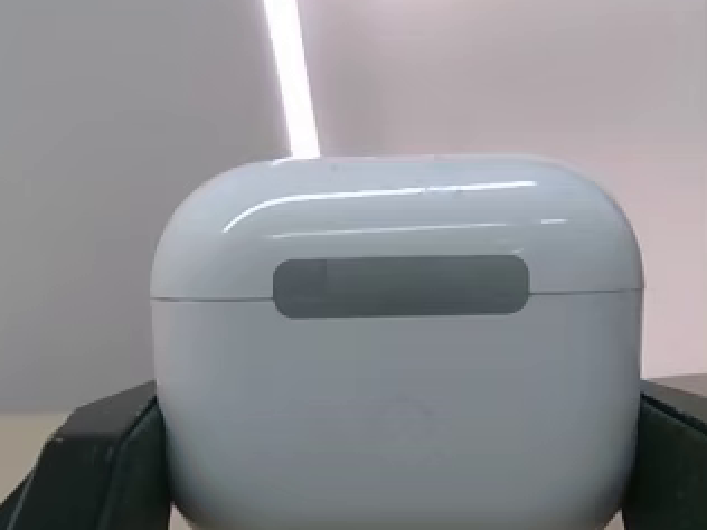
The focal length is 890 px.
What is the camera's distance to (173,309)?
0.280 ft

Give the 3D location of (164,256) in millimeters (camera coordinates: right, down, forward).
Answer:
(-18, -1, 86)

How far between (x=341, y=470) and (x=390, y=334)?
0.014 meters

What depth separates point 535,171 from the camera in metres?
0.087

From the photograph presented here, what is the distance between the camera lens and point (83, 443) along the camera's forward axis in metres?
0.078

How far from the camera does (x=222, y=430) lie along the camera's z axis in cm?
8.6

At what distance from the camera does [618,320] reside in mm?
86

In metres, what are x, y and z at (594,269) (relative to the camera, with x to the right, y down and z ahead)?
(0.023, 0.001, 0.085)

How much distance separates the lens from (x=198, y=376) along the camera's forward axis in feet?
0.280

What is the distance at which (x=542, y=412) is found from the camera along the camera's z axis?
0.278 ft

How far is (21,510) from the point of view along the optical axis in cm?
6.7

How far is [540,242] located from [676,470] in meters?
0.025

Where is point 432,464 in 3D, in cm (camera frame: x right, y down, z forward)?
(0.8, 1.9, 8.5)

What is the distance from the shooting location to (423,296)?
0.084 m

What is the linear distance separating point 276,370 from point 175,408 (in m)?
0.011

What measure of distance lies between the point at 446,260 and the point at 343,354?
0.043 ft
